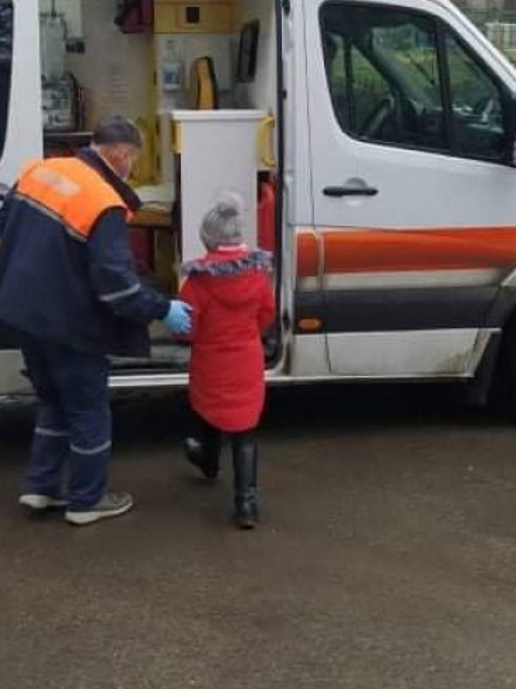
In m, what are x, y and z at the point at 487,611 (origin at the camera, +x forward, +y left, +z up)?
(4.05, -0.82, -0.95)

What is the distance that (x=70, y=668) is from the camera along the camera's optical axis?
364 centimetres

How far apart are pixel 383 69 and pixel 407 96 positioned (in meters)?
0.18

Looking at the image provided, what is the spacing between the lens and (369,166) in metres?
5.29

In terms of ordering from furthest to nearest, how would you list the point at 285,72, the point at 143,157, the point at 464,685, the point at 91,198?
the point at 143,157, the point at 285,72, the point at 91,198, the point at 464,685

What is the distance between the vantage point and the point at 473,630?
3.92 meters

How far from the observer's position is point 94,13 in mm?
6967

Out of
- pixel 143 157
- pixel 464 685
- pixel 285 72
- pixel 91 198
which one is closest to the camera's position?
pixel 464 685

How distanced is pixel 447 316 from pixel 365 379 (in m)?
0.51

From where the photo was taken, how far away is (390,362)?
18.2 ft

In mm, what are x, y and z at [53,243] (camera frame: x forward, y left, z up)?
(4292, 799, 395)

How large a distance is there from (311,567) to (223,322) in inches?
41.3

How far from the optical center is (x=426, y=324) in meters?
5.49

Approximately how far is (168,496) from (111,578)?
2.75 ft

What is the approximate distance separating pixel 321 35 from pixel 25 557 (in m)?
2.72

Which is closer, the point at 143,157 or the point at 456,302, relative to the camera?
the point at 456,302

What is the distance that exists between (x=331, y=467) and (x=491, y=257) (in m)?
1.30

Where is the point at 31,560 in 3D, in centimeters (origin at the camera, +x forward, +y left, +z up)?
(440, 90, -85)

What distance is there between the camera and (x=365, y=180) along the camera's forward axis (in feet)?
17.4

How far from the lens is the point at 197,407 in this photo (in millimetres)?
4793

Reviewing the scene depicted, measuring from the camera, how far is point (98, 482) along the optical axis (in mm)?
4713

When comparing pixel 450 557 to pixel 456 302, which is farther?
pixel 456 302

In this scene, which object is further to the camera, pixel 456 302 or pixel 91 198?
pixel 456 302
